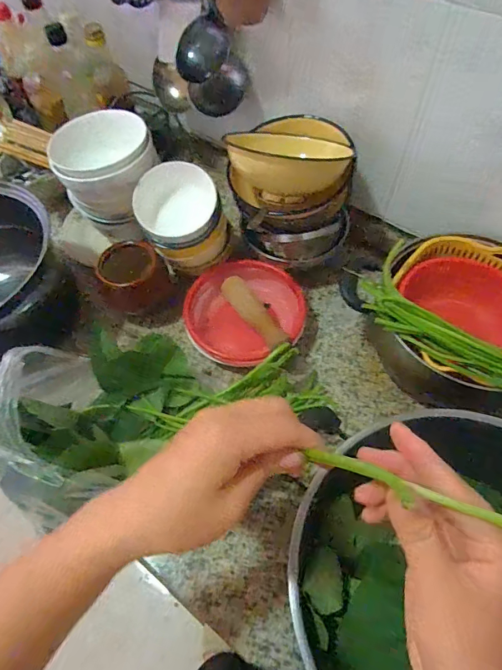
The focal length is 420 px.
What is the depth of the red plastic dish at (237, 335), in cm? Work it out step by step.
Endpoints: (182, 313), (307, 313)
Physical size ≈ 19.0 cm
Apparent size = 307 - 182 = 125 px
Depth = focal length × physical size / apparent size = 420 × 19.0 / 125 = 63.8 cm
